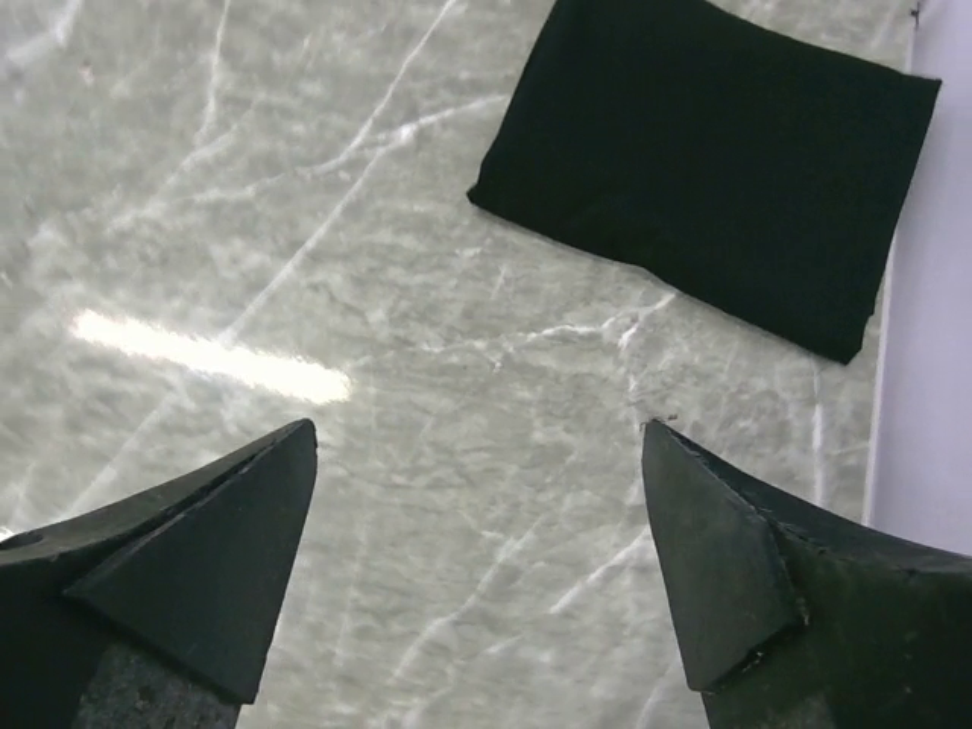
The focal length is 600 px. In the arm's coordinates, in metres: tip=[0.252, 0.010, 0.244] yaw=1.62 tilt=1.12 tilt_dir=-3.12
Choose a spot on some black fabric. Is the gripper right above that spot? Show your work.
Black fabric: pixel (723, 155)
Going straight down, the gripper lands at: (473, 482)
Error right in the image ≈ 0.171 m
Error up in the image ≈ 0.220 m
Image right, in the arm's axes = (cos(yaw), sin(yaw)) = (cos(1.62), sin(1.62)) = (-0.049, 0.999)
Image up, in the arm's axes = (-sin(yaw), cos(yaw)) = (-0.999, -0.049)
Move = error right × image right + error up × image up = 0.171 × (-0.049, 0.999) + 0.220 × (-0.999, -0.049) = (-0.228, 0.160) m
Target = tip + move = (0.252, 0.010) + (-0.228, 0.160) = (0.024, 0.170) m
Length of the move = √((-0.228)² + 0.160²) = 0.279 m
Lined up (within 0.02 m)? 0.279 ≥ 0.02, so no
